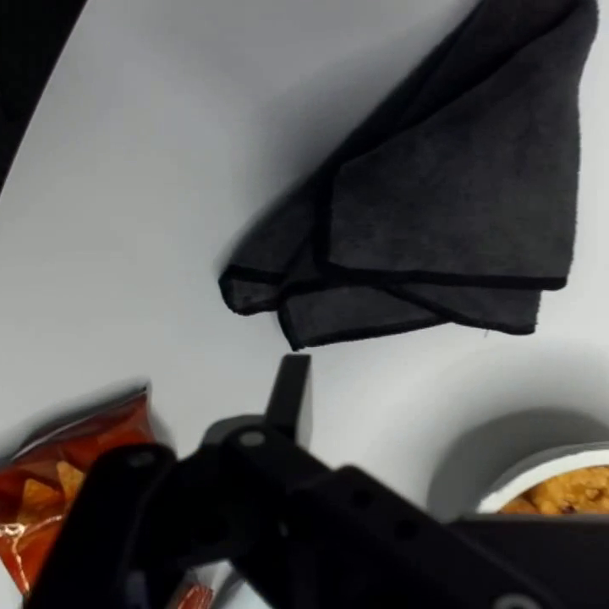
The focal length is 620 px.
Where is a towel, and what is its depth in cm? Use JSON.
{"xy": [463, 194], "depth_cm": 25.8}
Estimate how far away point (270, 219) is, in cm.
30.7
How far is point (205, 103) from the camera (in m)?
0.293
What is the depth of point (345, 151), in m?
0.295
